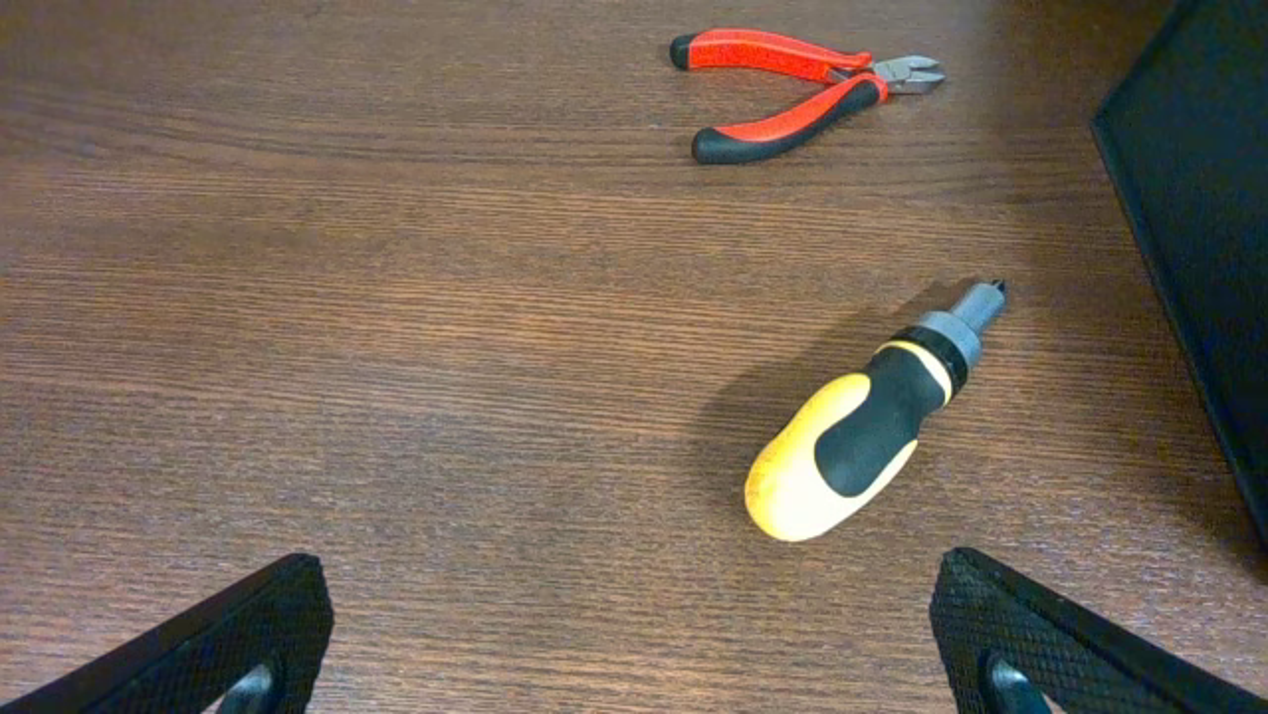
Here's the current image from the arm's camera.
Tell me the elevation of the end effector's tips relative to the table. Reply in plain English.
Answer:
I'd estimate 8.7 centimetres.
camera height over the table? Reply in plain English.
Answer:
It's 18.7 centimetres up.
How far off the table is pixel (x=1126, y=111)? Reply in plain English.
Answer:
Its height is 1.7 centimetres.
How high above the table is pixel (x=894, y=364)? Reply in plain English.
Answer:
Its height is 2.5 centimetres.
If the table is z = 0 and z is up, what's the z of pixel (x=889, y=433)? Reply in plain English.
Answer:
Its height is 2.8 centimetres.
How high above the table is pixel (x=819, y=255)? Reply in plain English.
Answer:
Its height is 0.0 centimetres.
